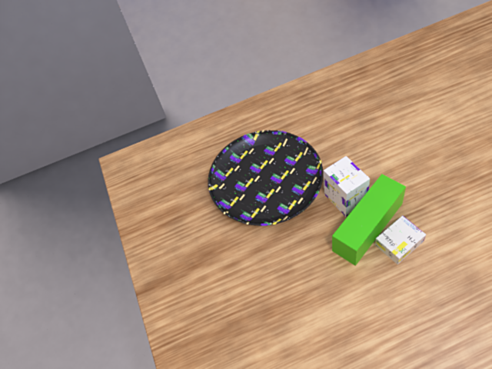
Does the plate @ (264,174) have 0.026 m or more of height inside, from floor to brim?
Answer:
no
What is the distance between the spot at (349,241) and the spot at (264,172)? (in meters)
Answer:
0.270
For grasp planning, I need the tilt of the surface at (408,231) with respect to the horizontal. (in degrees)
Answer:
0
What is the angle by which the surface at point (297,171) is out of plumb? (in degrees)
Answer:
90
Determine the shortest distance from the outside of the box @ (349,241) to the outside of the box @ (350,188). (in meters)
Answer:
0.005
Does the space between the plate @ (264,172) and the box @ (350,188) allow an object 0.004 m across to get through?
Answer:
yes
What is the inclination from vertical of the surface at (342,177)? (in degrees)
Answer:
90
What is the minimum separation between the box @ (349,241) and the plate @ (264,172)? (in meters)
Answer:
0.087
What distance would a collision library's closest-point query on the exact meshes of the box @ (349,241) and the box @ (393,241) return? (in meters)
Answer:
0.005
